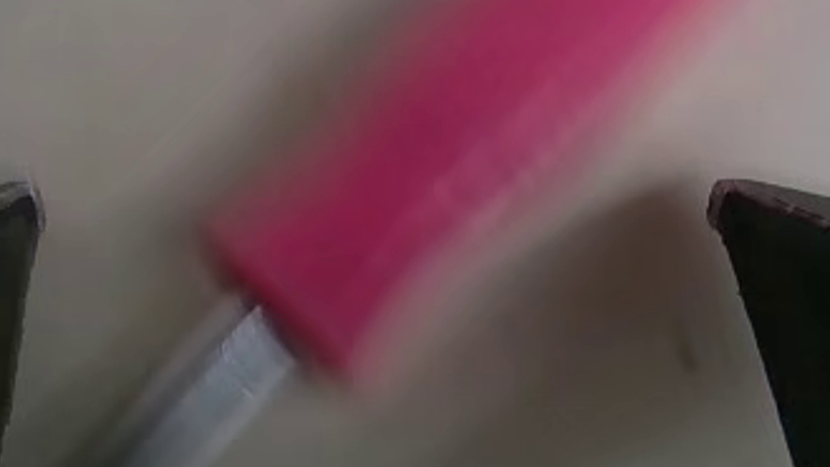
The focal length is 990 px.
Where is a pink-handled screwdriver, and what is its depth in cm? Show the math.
Pixel: (488, 99)
Endpoints: (311, 150), (433, 271)
Size in pixels = sqrt((433 - 311)^2 + (271 - 150)^2) = 172 px
True size ≈ 1.6 cm
Distance from the camera = focal length * true size / size in pixels = 990 * 1.6 / 172 = 9.2 cm
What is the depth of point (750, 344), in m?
0.097
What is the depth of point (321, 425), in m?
0.093
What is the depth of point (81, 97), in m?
0.109
